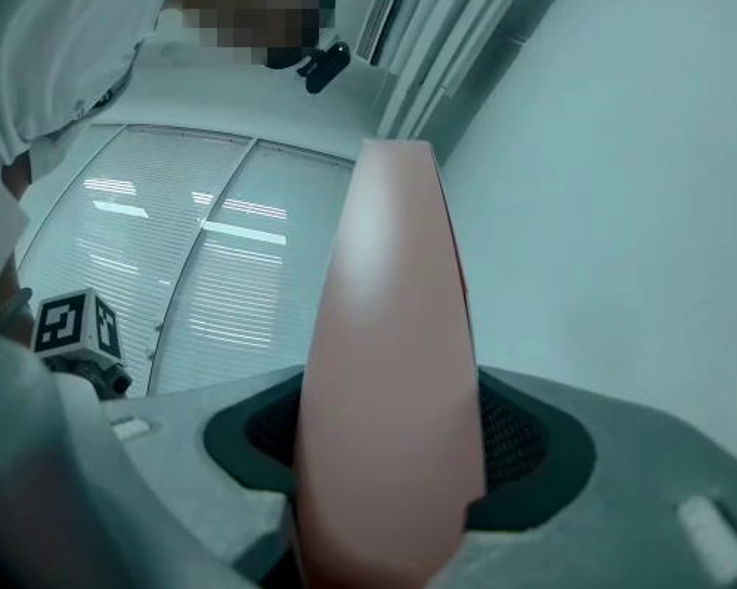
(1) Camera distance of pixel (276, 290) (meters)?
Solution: Maybe 0.886 meters.
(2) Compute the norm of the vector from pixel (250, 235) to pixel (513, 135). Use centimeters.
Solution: I get 138.0 centimeters.
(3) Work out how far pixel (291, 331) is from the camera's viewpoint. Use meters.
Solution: Roughly 0.849 meters.
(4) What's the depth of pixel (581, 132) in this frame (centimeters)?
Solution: The camera is 47.2 centimeters from pixel (581, 132).
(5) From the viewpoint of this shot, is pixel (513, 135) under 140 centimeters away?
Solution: yes
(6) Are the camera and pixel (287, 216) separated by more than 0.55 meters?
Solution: yes
